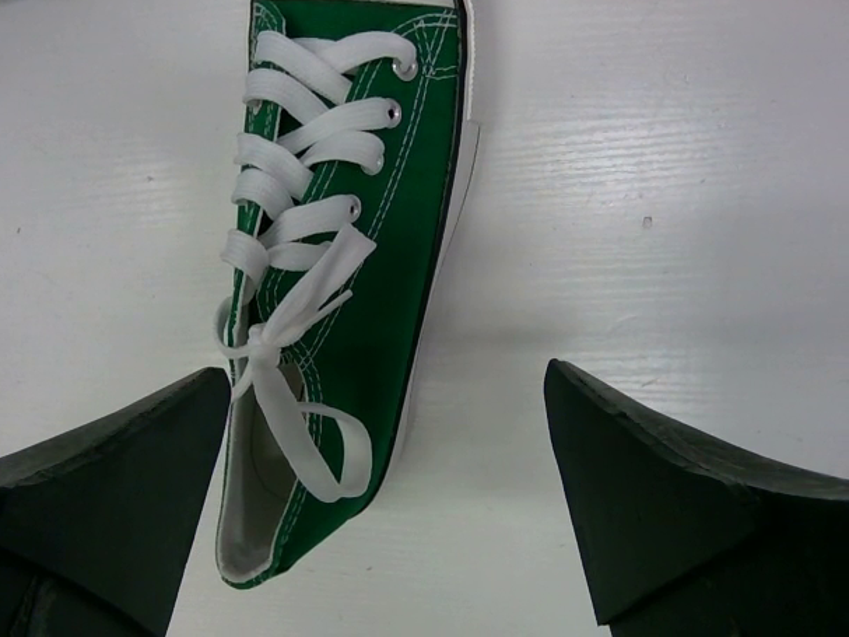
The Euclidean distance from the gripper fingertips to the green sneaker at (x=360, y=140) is 76mm.
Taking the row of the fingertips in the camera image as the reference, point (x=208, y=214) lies above it.
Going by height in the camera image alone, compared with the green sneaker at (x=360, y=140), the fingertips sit lower.
